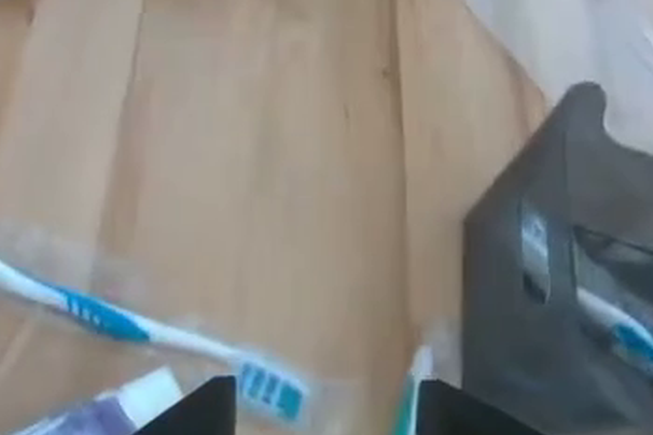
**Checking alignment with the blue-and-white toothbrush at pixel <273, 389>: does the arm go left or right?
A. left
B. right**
A

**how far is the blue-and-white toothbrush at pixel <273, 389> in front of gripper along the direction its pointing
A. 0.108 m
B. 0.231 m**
A

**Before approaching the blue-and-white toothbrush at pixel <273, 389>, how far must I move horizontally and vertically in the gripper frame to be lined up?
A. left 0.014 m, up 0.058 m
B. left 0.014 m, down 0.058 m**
B

